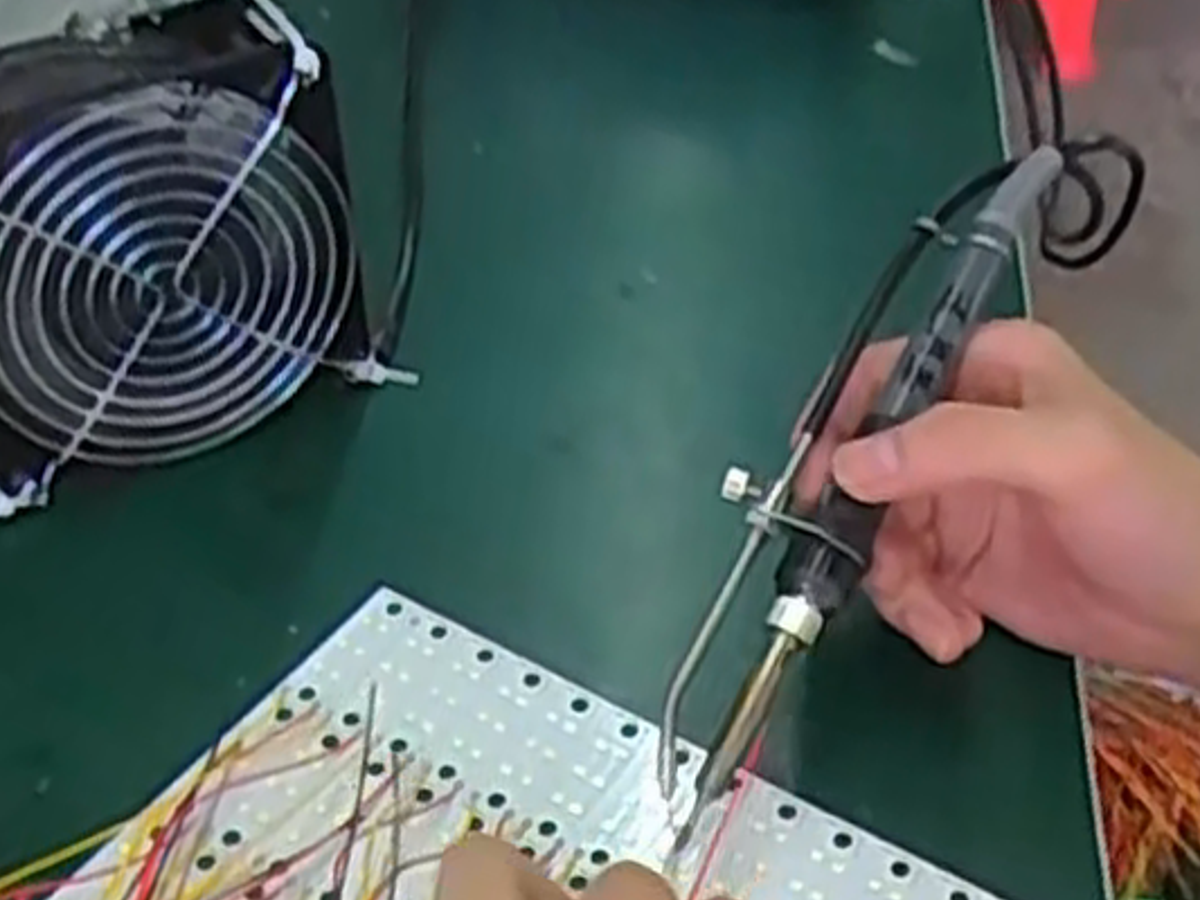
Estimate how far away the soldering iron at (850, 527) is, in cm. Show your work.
Edges: (1023, 158), (672, 869)
Physical size across the view ≈ 20.3 cm
Apparent size = √((1023 − 672)² + (869 − 158)²) = 793 px
Focal length ≈ 1600 px
Depth = focal length × physical size / apparent size = 1600 × 20.3 / 793 = 41.0 cm
